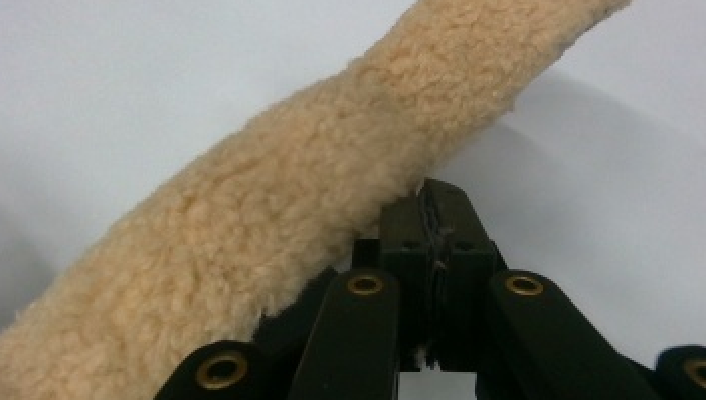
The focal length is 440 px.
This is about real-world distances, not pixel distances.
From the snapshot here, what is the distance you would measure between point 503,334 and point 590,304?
14.2 cm

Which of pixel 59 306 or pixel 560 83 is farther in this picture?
pixel 560 83

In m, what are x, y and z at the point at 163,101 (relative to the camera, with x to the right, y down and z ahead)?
(-0.105, -0.055, 0.247)

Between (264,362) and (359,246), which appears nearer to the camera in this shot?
(264,362)

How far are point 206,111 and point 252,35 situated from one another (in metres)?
0.060

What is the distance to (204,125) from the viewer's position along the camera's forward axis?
0.781 ft

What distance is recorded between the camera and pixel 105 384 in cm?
8.2

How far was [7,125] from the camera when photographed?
0.805ft

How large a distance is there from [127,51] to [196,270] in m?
0.232

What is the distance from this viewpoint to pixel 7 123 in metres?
0.246

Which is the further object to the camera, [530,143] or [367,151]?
[530,143]

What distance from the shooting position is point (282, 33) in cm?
26.5

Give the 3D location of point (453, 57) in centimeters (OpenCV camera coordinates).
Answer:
(2.4, -3.4, 10.1)

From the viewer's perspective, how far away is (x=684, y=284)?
0.180 m

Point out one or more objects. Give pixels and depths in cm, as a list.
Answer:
- fleece (353, 187): 9.5 cm

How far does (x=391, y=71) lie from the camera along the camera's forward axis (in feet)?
0.332

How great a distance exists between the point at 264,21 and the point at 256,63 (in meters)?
0.034

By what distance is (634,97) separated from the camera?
0.226 meters
